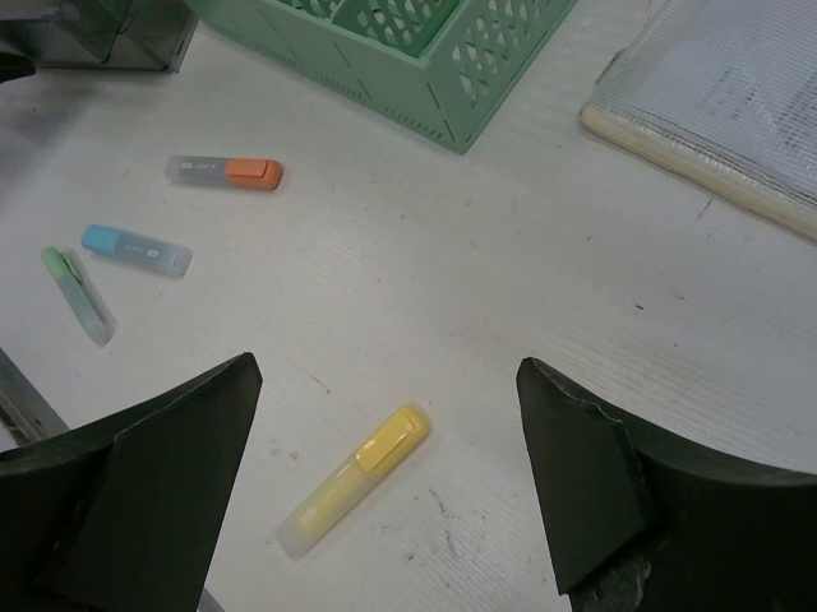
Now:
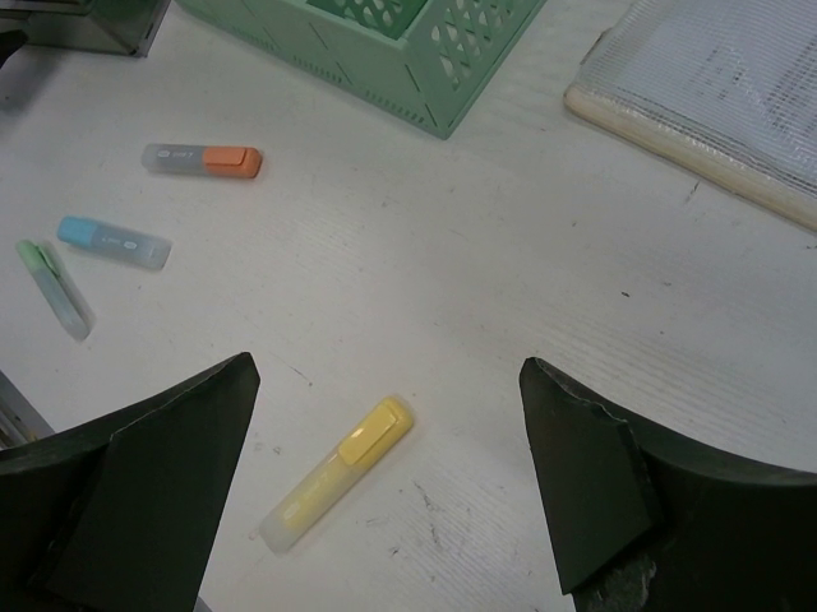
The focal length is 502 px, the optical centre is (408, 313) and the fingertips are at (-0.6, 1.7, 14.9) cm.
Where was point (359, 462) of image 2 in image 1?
[376, 468]
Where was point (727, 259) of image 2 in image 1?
[739, 274]
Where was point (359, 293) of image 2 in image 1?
[377, 303]
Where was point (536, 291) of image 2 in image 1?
[552, 303]
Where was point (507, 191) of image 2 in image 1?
[523, 206]
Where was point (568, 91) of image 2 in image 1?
[584, 109]
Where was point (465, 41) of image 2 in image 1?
[484, 60]
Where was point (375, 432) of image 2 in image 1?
[392, 439]
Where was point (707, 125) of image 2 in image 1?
[720, 143]
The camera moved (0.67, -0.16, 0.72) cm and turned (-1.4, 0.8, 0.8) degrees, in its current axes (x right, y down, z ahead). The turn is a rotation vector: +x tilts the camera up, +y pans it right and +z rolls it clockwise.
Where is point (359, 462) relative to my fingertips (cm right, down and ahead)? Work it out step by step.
In image 1: (376, 468)
Lens distortion: small
Corrected for the turn = (376, 468) rotated by (1.4, -0.8, -0.8) degrees = (371, 455)
Disparity in x = 371 − 359 = 12 px
Pixels from centre = 371 − 408 = -37 px
Depth = (focal length × move right − pixels from centre × move ahead) / disparity = (502 × 0.67 − (-37) × 0.72) / 12 = (336.34 − (-26.64)) / 12 = 362.98 / 12 = 30.2 cm
Right of the camera = (x − centre x) × depth / focal length = (359 − 408) × 30.2 / 502 = -2.9 cm
Down from the camera = (y − centre y) × depth / focal length = (462 − 313) × 30.2 / 502 = 9.0 cm
From the fingertips = (right, down, depth) − fingertips = (-2.9, 9.0, 30.2) − (-0.6, 1.7, 14.9) = (-2.3, 7.3, 15.3) cm
Would closing now pinch that exact spot? no
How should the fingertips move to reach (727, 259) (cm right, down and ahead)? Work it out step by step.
In image 1: (739, 274)
Lens distortion: small
Corrected for the turn = (739, 274) rotated by (1.4, -0.8, -0.8) degrees = (729, 257)
Disparity in x = 729 − 727 = 2 px, too small to triangulate
Estimated depth ≈ 26.6 cm
Right of the camera ≈ 17.1 cm
Down from the camera ≈ -2.9 cm
From the fingertips = (right, down, depth) − fingertips = (17.1, -2.9, 26.6) − (-0.6, 1.7, 14.9) = (17.7, -4.6, 11.7) cm
Would closing now pinch that exact spot? no
